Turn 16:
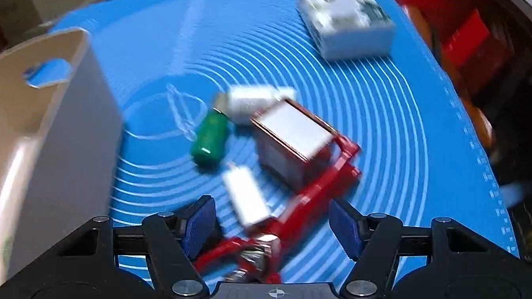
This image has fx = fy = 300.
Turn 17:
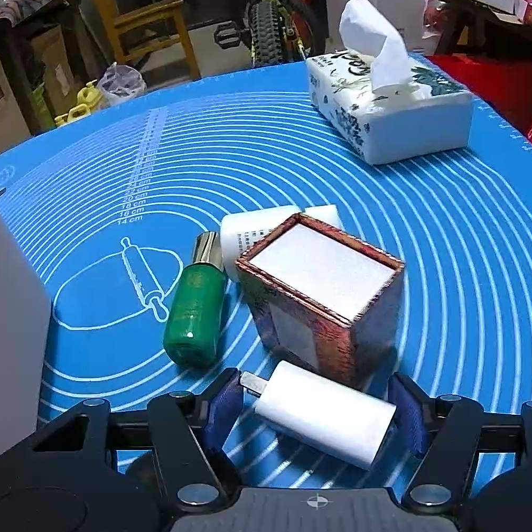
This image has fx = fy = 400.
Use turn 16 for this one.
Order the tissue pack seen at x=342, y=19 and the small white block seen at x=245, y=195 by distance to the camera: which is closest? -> It's the small white block.
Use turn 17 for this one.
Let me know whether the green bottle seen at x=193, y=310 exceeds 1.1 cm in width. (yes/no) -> Yes.
